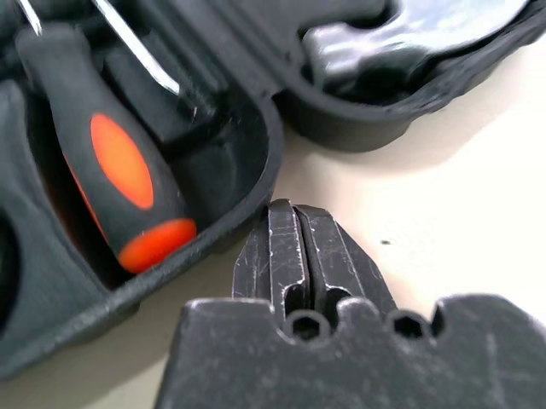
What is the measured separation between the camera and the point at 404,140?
0.120 meters

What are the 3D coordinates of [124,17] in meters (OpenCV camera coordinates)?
(-0.053, -0.068, 0.123)

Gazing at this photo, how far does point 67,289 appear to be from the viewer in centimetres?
8.3

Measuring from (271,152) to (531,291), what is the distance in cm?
8.8

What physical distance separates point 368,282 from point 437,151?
0.247ft

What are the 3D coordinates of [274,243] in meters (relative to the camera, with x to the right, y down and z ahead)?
(0.001, 0.009, 0.074)

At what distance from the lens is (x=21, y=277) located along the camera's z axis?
0.282ft

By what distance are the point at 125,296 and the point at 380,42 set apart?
0.360 ft

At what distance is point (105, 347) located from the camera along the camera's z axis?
0.311 feet

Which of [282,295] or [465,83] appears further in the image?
[465,83]

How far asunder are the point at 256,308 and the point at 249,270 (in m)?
0.018

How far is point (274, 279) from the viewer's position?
0.064 meters

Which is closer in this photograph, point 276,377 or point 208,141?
point 276,377

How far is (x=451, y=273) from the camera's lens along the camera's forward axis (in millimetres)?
101

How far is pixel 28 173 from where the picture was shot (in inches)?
3.62

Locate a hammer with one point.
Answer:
(409, 35)

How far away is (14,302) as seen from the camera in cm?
8.4
